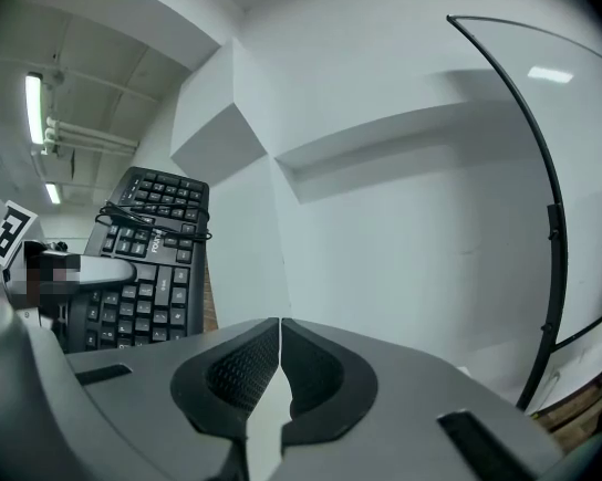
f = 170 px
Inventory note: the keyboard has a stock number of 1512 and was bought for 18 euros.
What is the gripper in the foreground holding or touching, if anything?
The gripper isn't holding anything; its two fingers only touch each other.

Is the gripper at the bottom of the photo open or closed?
Closed

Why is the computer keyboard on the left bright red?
It isn't red; it's black.

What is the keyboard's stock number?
The keyboard's stock number is 1512.

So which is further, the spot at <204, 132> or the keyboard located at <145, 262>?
spot at <204, 132>

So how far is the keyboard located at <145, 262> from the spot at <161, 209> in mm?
84

